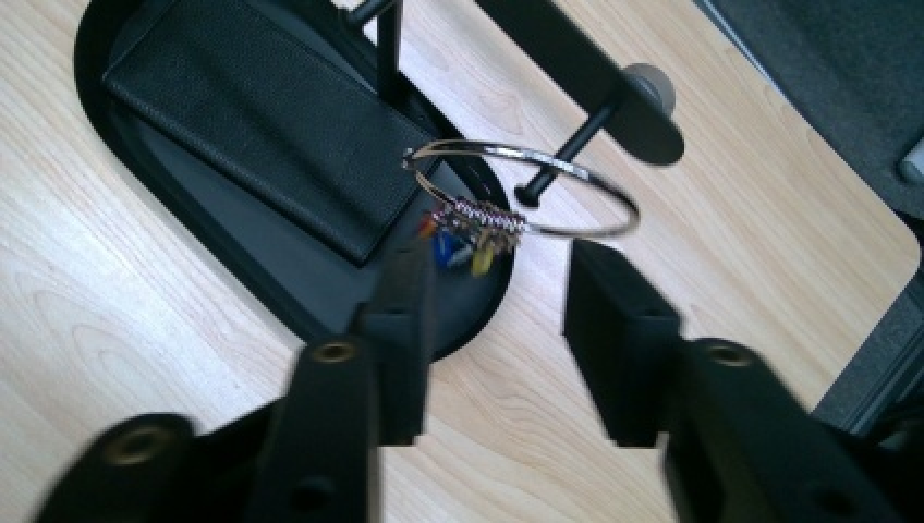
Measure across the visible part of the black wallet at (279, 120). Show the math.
Real size ~ 19.4 cm
Endpoints: (148, 28), (401, 206)
Size in the image = sqrt((401 - 148)**2 + (206 - 28)**2) = 309 px
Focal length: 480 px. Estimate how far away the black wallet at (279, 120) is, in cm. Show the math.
Distance from the camera = focal length * real size / size in the image = 480 * 19.4 / 309 = 30.1 cm
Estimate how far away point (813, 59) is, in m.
1.156
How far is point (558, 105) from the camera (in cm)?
33.7
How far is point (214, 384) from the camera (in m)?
0.289
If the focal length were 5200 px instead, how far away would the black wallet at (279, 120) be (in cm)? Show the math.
Distance from the camera = focal length * real size / size in the image = 5200 * 19.4 / 309 = 326.5 cm
